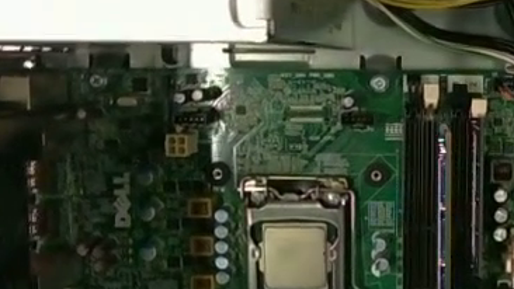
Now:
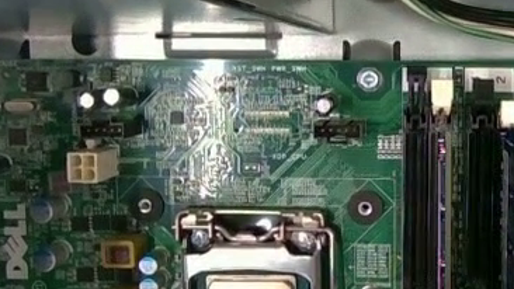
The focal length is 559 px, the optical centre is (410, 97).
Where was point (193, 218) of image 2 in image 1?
[253, 182]
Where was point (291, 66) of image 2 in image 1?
[323, 73]
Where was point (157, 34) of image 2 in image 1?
[224, 49]
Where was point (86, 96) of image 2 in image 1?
[178, 94]
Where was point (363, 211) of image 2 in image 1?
[374, 177]
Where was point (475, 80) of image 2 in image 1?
[454, 84]
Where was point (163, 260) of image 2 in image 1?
[230, 213]
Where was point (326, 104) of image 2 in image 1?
[350, 101]
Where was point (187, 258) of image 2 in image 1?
[248, 211]
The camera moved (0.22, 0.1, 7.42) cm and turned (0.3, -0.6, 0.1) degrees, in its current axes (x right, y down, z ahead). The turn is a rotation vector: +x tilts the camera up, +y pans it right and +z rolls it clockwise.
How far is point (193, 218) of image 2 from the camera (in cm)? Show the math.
In image 1: (253, 182)
Lens distortion: small
With the camera's turn undone = (253, 182) rotated by (-0.3, 0.6, -0.1) degrees = (259, 185)
Shift in x = 259 - 193 = 66 px
Pixels from centre = 259 - 410 = -151 px
Depth = (focal length * move right - pixels from centre * move ahead) / shift = (559 * 0.22 - (-151) * 7.42) / 66 = (122.98 - (-1120.42)) / 66 = 1243.4 / 66 = 18.8 cm
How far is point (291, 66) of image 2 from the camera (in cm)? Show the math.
In image 1: (323, 73)
Lens distortion: small
With the camera's turn undone = (323, 73) rotated by (-0.3, 0.6, -0.1) degrees = (329, 76)
Shift in x = 329 - 291 = 38 px
Pixels from centre = 329 - 410 = -81 px
Depth = (focal length * move right - pixels from centre * move ahead) / shift = (559 * 0.22 - (-81) * 7.42) / 38 = (122.98 - (-601.02)) / 38 = 724 / 38 = 19.1 cm
